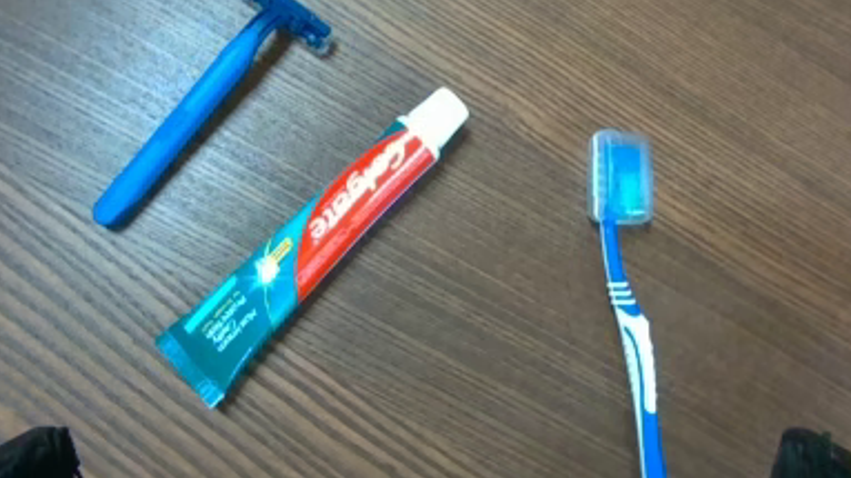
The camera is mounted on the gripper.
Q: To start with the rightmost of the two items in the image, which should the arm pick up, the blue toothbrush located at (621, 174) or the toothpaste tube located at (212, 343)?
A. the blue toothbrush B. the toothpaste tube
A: A
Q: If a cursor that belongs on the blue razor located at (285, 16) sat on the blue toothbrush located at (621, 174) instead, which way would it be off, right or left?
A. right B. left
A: A
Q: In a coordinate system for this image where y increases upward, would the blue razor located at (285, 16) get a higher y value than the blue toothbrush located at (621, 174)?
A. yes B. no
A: A
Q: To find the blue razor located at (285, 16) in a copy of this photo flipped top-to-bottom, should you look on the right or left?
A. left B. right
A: A
